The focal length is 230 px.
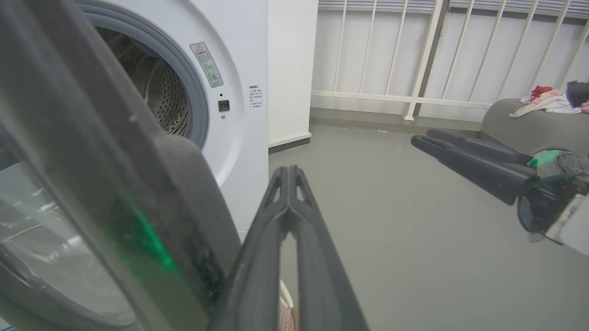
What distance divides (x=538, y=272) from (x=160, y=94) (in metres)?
1.19

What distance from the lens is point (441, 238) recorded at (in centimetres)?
80.1

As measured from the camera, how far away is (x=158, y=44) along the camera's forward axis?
35.5 centimetres

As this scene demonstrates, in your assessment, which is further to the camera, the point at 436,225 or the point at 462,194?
the point at 462,194

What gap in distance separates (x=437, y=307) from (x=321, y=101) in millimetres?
1630

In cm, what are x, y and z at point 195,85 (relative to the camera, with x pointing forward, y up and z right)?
(41.9, 13.6, -18.2)

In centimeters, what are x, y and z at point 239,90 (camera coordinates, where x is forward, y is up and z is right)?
(46.5, 14.1, -11.2)

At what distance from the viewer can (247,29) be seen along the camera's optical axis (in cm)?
41.2

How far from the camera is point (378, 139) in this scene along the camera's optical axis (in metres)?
1.60

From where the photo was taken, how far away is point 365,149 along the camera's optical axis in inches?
57.00

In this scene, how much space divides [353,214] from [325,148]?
0.60 meters

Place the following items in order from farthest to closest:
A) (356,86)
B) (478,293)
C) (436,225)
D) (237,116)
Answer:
(356,86), (436,225), (478,293), (237,116)

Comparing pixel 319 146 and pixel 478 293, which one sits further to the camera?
pixel 319 146

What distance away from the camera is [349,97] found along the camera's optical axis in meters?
1.88

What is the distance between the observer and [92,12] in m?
0.30

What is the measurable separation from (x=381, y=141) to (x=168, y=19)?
1.48 m

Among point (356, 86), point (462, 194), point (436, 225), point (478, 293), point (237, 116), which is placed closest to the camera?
point (237, 116)

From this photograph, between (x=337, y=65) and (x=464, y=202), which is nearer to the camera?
(x=464, y=202)

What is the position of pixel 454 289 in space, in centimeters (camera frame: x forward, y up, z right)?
(62.8, -38.1, 46.8)

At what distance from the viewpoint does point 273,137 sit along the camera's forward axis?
4.170ft

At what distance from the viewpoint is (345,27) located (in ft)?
5.24

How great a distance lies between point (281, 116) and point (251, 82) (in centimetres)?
80.7

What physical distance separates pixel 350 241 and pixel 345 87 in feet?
4.57
